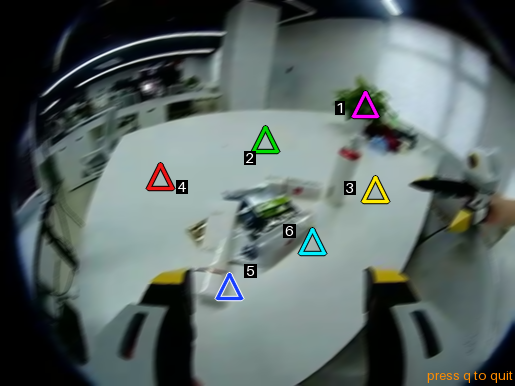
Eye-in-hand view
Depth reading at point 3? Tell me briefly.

Along the camera's viewing axis, point 3 is 0.450 meters out.

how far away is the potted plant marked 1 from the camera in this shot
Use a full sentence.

The camera's distance to the potted plant marked 1 comes out to 0.751 meters.

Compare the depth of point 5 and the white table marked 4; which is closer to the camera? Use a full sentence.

From the camera's viewpoint, the closer of point 5 and the white table marked 4 is point 5.

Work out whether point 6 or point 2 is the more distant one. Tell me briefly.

For point 6 versus point 2, the deeper object is point 2.

